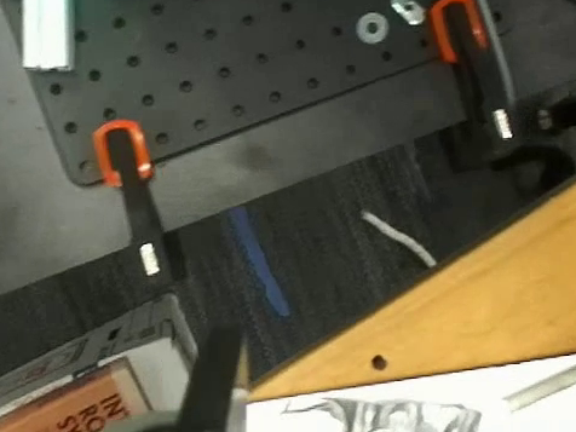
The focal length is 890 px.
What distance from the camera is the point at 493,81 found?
0.56 meters

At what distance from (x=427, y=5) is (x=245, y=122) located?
0.14 metres

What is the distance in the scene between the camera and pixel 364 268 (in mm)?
1425

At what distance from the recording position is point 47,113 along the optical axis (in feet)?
1.90

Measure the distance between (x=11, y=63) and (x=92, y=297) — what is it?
2.899ft

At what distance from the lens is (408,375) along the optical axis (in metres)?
0.50

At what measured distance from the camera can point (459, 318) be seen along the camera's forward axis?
0.50 meters

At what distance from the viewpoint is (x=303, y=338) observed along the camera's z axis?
1.43 metres

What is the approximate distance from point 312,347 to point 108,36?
9.47 inches

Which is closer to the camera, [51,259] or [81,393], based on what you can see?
[51,259]

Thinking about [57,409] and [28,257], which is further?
[57,409]

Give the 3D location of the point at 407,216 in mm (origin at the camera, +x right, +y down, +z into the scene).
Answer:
(193, 0, 1425)

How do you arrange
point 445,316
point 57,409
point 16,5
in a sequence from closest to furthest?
point 445,316 < point 16,5 < point 57,409

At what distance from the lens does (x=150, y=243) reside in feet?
1.82

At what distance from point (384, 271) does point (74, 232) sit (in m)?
0.89

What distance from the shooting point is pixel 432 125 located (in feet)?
1.96

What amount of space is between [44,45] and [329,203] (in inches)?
35.12

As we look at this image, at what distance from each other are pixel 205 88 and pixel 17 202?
0.471 feet

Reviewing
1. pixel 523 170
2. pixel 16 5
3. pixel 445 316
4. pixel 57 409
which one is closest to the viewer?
pixel 445 316

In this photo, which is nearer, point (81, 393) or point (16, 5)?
point (16, 5)

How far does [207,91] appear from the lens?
580mm

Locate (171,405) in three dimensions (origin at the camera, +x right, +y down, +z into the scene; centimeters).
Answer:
(-14.3, 23.3, 108.6)

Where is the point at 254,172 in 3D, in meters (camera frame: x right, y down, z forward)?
(-0.022, -0.029, 0.593)
